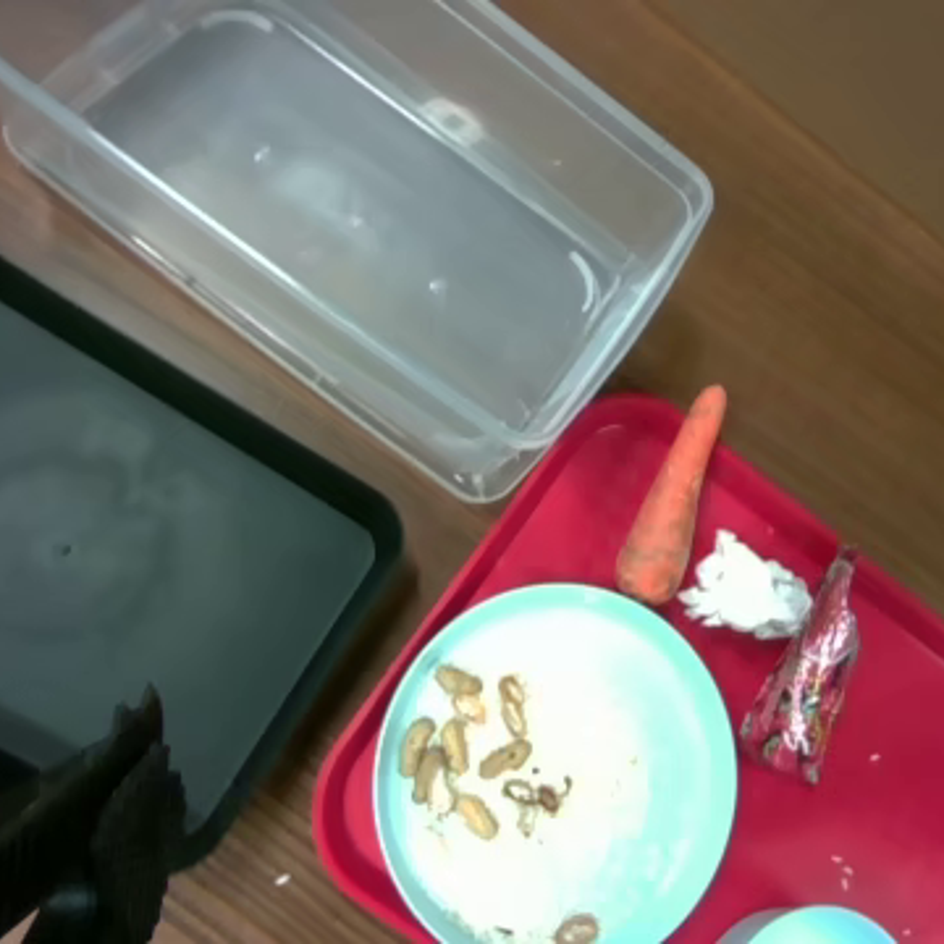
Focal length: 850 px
Q: If a curtain were drawn across the photo starting from the right edge, would the red snack wrapper be hidden before the centre is?
A: yes
Q: Suppose the red snack wrapper leans over sideways onto the carrot. Which side of the red snack wrapper should be propped, right or left, camera's view?
A: left
Q: If this photo were printed on thin paper, held up to a light and viewed from the back, on which side would the carrot be: left or right?
A: left
